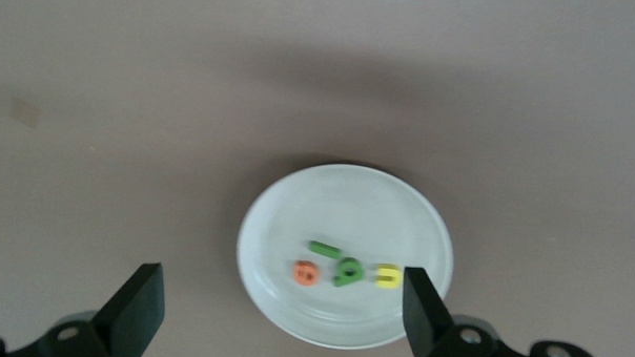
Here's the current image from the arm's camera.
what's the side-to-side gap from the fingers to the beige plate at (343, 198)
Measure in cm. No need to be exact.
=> right 4 cm
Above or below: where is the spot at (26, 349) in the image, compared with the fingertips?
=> below
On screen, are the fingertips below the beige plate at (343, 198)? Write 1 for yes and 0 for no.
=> 1
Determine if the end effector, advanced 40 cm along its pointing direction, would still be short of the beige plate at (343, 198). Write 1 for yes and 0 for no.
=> 0
